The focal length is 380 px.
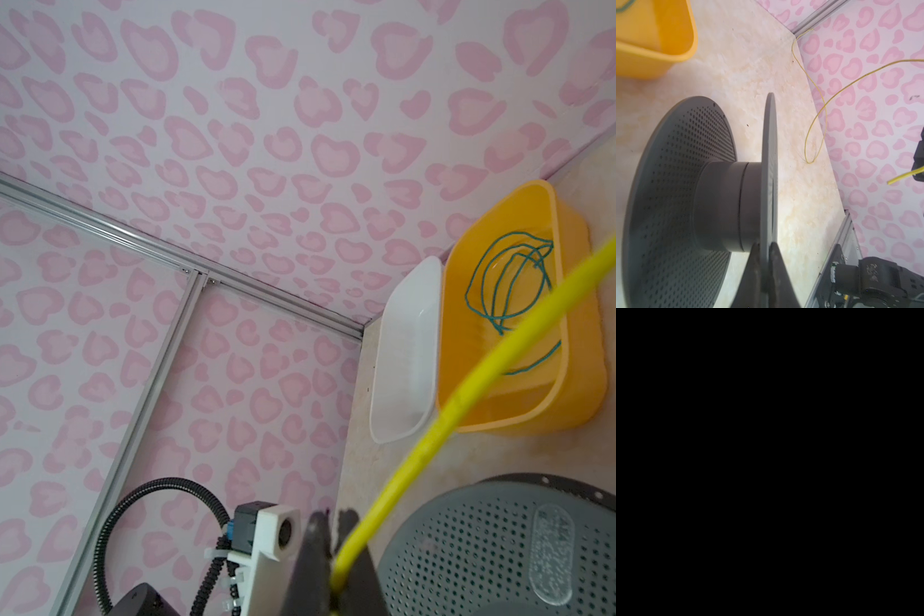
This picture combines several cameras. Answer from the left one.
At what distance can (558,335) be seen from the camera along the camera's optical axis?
36.1cm

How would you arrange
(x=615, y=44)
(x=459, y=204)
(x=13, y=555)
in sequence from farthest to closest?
1. (x=13, y=555)
2. (x=459, y=204)
3. (x=615, y=44)

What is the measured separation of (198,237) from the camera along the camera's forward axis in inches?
31.63

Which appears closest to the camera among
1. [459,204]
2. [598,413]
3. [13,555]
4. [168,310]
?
[598,413]

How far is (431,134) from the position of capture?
481mm

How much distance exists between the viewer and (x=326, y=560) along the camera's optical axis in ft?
0.242

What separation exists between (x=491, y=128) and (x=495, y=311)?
0.211m

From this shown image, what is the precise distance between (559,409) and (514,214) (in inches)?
8.99

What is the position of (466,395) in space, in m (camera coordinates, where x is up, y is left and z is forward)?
(-0.014, -0.027, 0.062)

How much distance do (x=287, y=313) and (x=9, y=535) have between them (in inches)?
24.01

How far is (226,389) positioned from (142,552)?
0.298 meters

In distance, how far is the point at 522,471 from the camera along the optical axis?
1.149 ft

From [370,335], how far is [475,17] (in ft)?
1.835

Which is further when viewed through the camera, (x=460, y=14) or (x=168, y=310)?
(x=168, y=310)

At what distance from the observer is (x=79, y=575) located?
0.593 metres

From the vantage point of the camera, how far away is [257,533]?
0.280 metres

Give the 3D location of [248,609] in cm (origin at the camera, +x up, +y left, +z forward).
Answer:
(-20.2, 4.2, 26.6)

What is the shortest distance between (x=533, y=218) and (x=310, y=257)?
428 millimetres

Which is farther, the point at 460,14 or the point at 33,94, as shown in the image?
the point at 33,94

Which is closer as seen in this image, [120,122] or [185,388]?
[120,122]

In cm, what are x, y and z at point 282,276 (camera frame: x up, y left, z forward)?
(6.4, 5.2, 84.6)

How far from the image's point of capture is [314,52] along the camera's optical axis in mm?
446

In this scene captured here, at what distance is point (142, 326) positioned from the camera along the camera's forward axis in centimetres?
79.4
